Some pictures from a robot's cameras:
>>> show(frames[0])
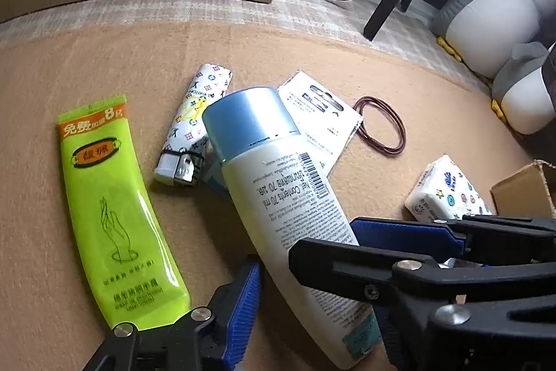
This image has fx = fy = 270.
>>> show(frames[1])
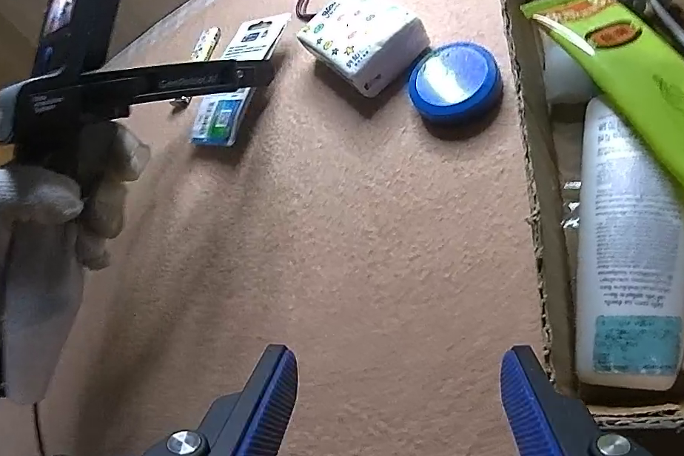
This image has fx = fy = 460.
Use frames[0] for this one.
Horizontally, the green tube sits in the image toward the left.
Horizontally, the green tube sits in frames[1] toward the right.
